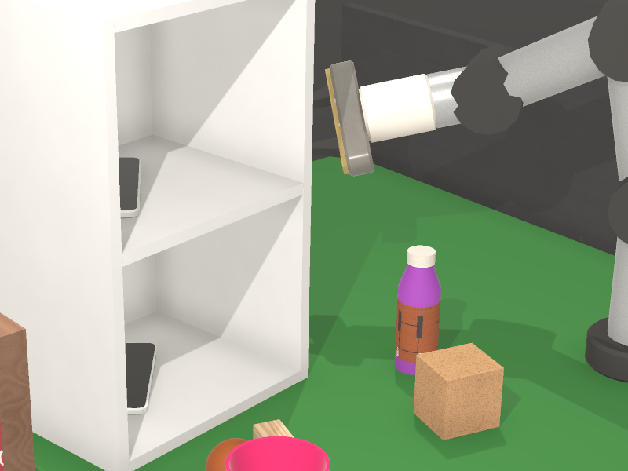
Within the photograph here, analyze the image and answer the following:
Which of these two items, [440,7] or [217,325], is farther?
[440,7]

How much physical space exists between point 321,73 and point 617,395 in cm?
386.8

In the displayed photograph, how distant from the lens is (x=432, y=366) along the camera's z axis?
1.460 metres

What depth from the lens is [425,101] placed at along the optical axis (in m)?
1.610

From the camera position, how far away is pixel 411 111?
1.612m

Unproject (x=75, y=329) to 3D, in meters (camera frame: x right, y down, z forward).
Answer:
(-0.222, 0.088, 1.365)

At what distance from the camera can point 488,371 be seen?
1.455 metres

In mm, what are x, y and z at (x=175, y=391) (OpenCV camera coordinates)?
(-144, 162, 1521)

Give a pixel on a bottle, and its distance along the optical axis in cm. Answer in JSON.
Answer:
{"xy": [417, 308], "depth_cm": 155.8}

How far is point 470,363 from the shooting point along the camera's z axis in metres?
1.468

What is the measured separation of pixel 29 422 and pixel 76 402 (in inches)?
22.25

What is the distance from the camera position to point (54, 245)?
1350mm

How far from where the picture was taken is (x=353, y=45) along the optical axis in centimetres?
217.8

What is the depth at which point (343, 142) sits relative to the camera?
161.4 centimetres

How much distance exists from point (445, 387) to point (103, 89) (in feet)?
1.501

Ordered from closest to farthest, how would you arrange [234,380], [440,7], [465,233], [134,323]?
1. [234,380]
2. [134,323]
3. [465,233]
4. [440,7]

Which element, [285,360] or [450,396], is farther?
[285,360]

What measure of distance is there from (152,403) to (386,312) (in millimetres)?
353
